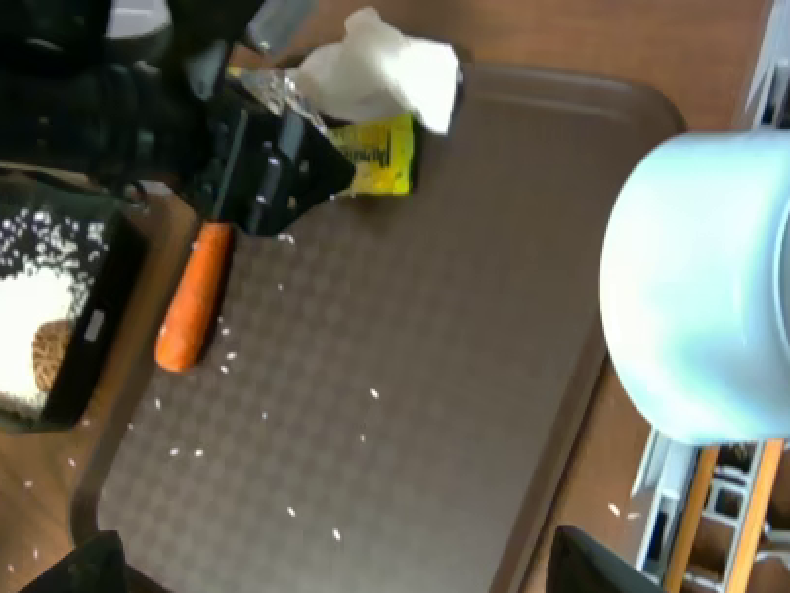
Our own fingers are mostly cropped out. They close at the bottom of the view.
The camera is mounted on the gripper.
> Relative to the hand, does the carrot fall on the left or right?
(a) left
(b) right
(a) left
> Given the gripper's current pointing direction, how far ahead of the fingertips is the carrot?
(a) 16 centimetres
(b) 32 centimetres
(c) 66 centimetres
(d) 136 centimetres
(b) 32 centimetres
